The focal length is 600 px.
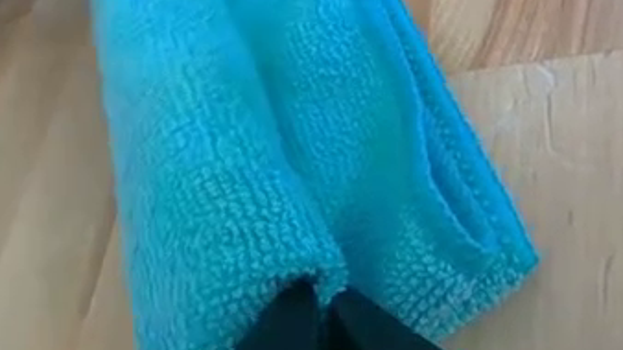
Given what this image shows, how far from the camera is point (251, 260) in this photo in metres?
0.10

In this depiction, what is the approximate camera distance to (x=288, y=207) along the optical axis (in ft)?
0.36

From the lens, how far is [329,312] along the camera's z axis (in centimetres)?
9.4

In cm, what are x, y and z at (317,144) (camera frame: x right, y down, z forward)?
(0.1, -0.7, 13.8)

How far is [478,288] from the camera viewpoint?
0.12 m

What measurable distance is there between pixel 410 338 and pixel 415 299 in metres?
0.04

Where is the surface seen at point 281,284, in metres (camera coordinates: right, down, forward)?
(-0.005, 0.018, 0.099)

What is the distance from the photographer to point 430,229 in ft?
0.40

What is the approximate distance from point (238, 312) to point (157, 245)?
0.072ft

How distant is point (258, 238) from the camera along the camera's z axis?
0.10 m

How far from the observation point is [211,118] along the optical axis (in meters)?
0.12

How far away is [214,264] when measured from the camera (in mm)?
102

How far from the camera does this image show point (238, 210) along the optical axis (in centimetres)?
10.8

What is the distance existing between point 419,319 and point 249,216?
0.04 meters

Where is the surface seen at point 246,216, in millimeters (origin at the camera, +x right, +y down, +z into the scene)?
(-12, 8, 107)
